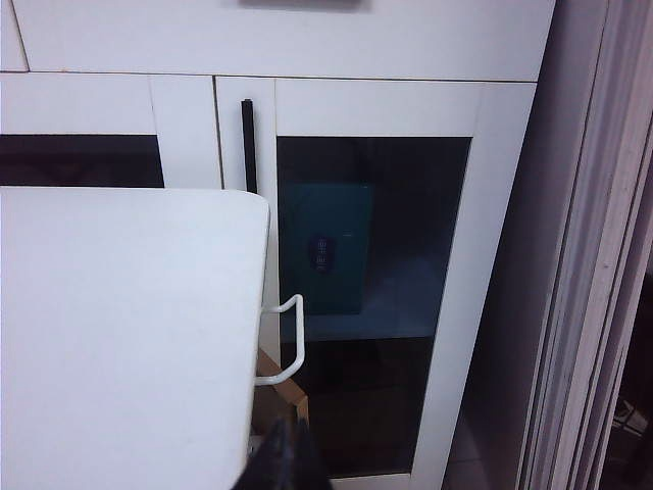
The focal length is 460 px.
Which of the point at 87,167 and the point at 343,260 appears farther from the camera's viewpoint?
the point at 343,260

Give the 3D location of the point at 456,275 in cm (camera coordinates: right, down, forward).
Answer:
(19.1, 4.9, 71.5)

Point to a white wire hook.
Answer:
(300,332)

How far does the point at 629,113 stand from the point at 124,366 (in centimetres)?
52.0

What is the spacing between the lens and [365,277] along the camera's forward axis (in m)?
0.711

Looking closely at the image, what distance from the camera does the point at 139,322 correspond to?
1.047ft

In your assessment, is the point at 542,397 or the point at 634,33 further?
the point at 542,397

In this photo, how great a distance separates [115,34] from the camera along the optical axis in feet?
1.673

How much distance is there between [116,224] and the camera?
0.453 meters

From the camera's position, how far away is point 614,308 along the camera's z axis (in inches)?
22.55

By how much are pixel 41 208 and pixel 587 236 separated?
0.603 metres

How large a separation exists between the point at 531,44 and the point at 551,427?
50.9 cm

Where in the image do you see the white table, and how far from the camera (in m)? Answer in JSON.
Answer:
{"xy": [123, 306], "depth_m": 0.334}

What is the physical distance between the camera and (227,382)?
272 mm

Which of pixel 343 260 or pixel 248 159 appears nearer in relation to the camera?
pixel 248 159

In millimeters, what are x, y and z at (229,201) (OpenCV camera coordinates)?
(-114, -46, 511)

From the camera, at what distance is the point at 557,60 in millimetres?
572

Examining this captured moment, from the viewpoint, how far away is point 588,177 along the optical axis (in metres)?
0.540

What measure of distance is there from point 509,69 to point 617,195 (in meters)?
0.200
